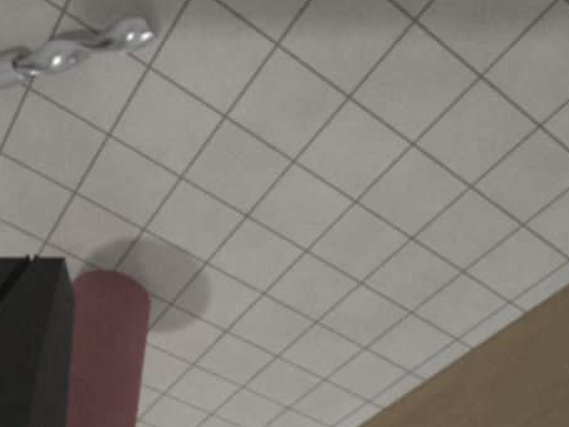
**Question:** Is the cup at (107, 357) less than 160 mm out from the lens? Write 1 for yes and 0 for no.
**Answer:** 0

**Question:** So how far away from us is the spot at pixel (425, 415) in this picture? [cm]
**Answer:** 166.1 cm

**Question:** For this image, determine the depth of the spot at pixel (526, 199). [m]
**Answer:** 0.246 m

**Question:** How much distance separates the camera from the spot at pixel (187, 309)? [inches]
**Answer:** 11.1 in

